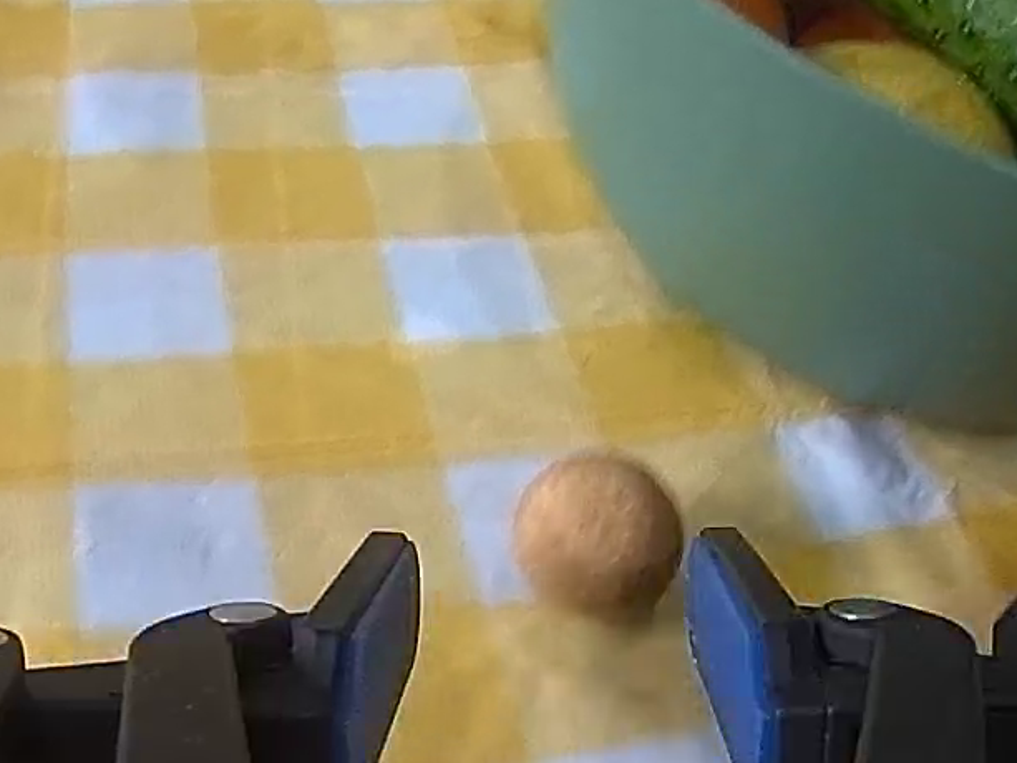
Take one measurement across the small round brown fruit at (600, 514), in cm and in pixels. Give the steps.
True size: about 2.5 cm
Edge pixels: (581, 611), (613, 453)
Size in pixels = sqrt((613 - 581)^2 + (611 - 453)^2) = 161 px
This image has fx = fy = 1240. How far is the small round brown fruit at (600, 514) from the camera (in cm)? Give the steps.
Depth = focal length * true size / size in pixels = 1240 * 2.5 / 161 = 19.3 cm
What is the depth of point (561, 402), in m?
0.228
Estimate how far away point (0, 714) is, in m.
0.083
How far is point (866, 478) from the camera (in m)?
0.228
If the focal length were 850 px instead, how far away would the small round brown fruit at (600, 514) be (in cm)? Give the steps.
Depth = focal length * true size / size in pixels = 850 * 2.5 / 161 = 13.2 cm
